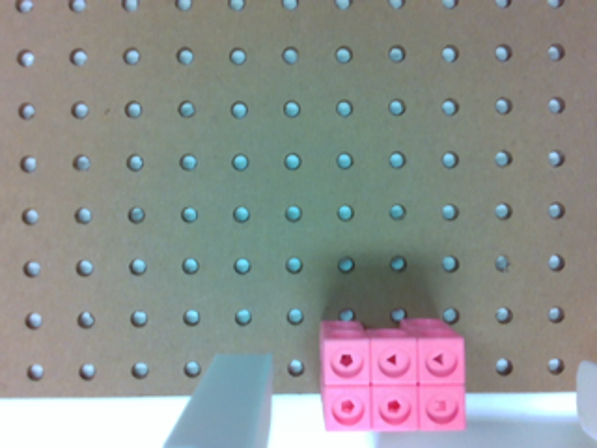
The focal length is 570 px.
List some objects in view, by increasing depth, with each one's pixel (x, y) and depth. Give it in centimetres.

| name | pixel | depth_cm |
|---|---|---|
| pink cube | [344, 346] | 24.0 |
| pink cube | [441, 351] | 24.1 |
| pink cube | [392, 361] | 24.2 |
| pink cube | [441, 407] | 24.4 |
| pink cube | [346, 407] | 24.7 |
| pink cube | [392, 407] | 24.7 |
| brown pegboard | [206, 180] | 27.6 |

